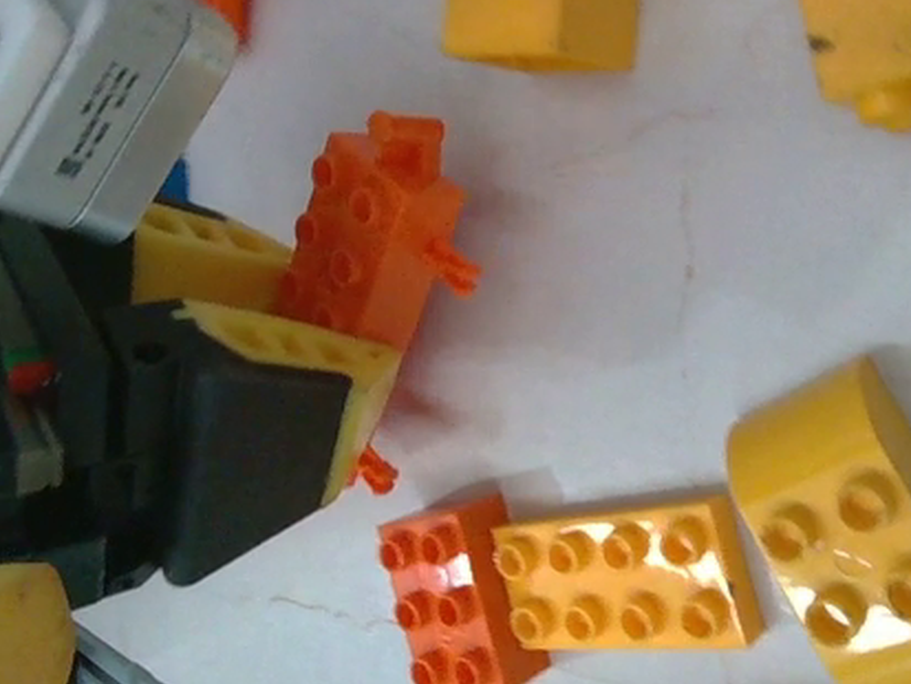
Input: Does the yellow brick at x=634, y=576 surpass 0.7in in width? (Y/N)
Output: Y.
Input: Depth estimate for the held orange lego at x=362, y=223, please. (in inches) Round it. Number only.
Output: 8
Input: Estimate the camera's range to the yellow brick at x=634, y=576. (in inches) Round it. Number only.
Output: 8
